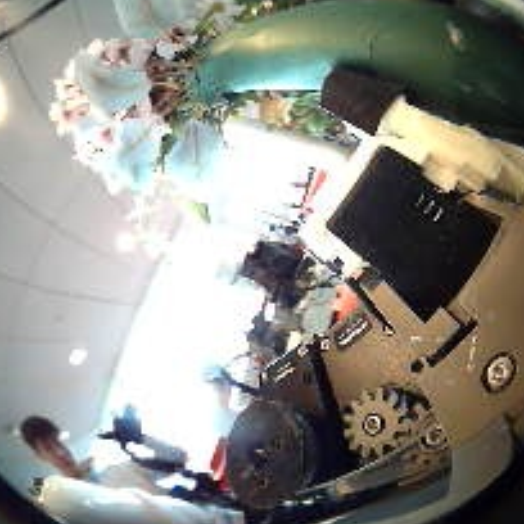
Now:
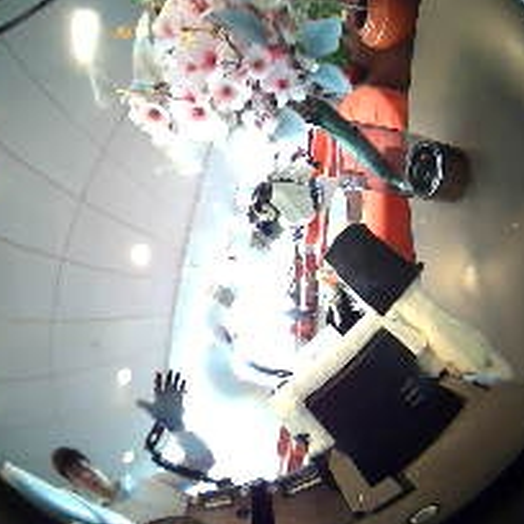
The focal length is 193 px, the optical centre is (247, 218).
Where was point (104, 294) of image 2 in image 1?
[81, 270]
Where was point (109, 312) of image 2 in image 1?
[80, 289]
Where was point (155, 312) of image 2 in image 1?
[123, 300]
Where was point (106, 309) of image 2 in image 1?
[79, 286]
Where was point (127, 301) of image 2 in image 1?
[100, 283]
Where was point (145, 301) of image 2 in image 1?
[116, 287]
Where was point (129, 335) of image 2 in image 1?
[93, 317]
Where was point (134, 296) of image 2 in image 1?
[108, 280]
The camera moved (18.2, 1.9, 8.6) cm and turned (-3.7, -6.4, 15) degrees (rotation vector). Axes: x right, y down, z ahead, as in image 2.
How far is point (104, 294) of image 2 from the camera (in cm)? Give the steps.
Match in image 1: (81, 270)
Lens distortion: too large to triangulate
Estimated depth ≈ 161.8 cm
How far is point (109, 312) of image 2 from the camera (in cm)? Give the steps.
Match in image 1: (80, 289)
Lens distortion: too large to triangulate
Estimated depth ≈ 166.9 cm
